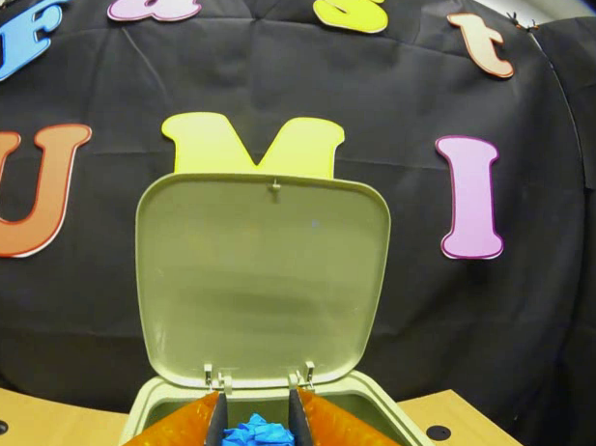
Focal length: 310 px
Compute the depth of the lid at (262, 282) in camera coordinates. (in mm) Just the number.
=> 204
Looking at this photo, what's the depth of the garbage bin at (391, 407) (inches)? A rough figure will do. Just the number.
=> 8
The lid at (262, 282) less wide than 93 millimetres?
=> no
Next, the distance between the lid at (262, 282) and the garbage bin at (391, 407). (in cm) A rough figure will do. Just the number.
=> 15
